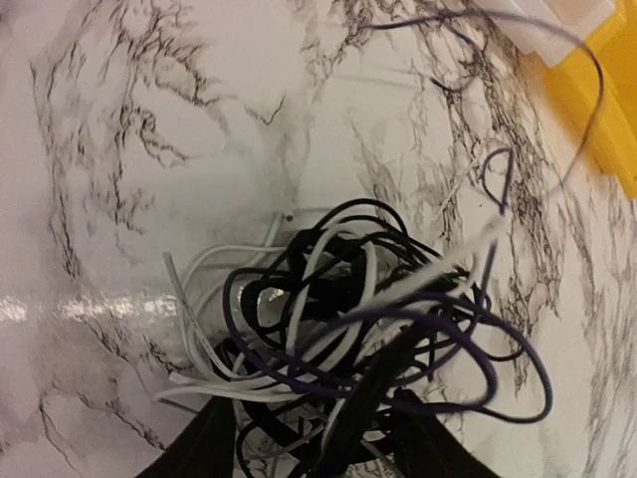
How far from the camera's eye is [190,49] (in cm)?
12.5

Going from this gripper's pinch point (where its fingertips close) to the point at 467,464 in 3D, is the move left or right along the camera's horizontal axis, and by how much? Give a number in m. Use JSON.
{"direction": "right", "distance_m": 0.031}

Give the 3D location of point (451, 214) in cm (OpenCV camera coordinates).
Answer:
(6.6, -1.0, 15.2)

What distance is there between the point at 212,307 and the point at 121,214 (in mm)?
48

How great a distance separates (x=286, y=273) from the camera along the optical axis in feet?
0.378

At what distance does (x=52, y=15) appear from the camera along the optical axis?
0.107 metres

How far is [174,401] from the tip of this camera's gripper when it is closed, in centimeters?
5.5

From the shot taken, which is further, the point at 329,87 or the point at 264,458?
the point at 329,87

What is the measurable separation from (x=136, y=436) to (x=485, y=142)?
0.213 meters

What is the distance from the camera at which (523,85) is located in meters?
0.183

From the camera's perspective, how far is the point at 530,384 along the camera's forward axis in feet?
0.527

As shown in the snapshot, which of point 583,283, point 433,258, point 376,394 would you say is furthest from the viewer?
point 583,283

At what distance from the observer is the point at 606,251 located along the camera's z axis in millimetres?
198

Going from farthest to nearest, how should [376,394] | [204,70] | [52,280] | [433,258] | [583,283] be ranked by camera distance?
[583,283] → [433,258] → [204,70] → [52,280] → [376,394]

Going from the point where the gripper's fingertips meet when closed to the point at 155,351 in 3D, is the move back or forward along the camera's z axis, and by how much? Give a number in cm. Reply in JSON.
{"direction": "forward", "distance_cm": 1.7}

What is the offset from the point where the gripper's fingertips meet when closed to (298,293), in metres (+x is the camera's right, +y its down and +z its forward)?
(-0.005, -0.034, 0.013)

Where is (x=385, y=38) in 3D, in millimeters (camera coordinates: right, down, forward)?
(39, -102, 154)

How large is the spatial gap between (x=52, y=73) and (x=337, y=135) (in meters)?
0.130

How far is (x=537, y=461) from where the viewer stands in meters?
0.161

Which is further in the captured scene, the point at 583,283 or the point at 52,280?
the point at 583,283

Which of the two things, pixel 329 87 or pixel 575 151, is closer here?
pixel 329 87

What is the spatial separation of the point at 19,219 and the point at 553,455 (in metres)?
0.336

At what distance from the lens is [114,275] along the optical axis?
0.360 ft

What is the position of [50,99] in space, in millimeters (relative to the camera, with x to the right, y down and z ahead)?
(-108, -57, 106)

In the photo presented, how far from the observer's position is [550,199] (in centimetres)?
17.8

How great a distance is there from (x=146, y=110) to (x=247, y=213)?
5.8 cm
